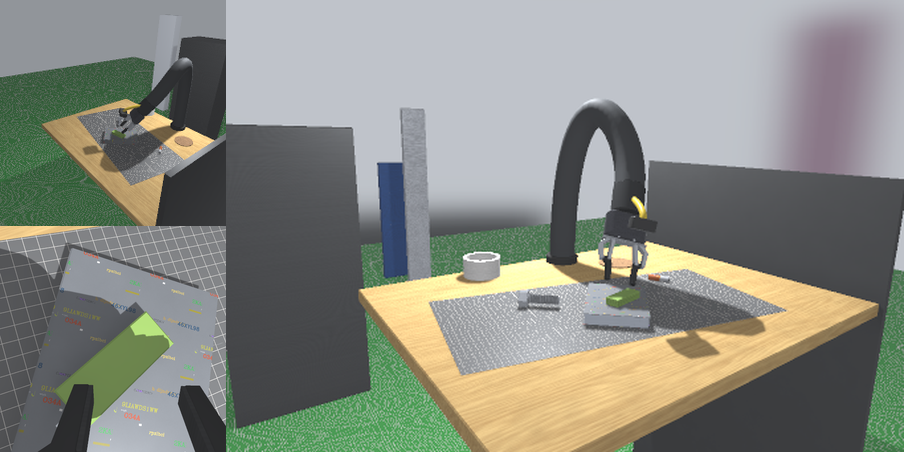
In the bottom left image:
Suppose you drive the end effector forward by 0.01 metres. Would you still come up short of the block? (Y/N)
Y
